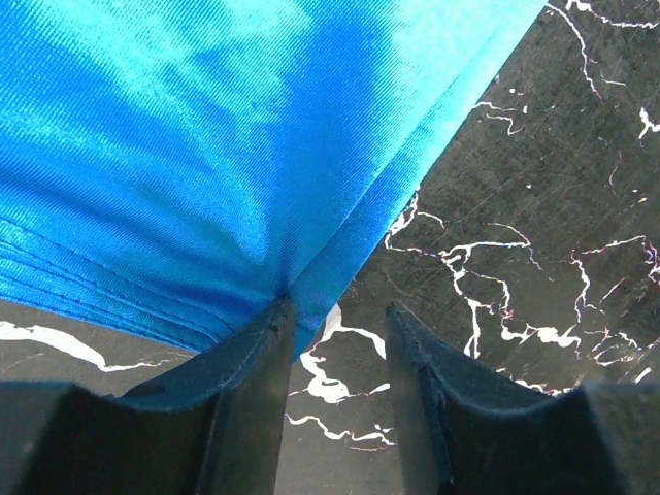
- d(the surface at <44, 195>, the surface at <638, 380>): 0.321 meters
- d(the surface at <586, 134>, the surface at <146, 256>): 0.153 meters
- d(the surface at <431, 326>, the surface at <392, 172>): 0.075 meters
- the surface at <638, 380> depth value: 0.269 meters
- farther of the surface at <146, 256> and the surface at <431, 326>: the surface at <431, 326>
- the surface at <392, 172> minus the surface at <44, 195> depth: 0.026 meters
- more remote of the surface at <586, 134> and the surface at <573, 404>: the surface at <586, 134>
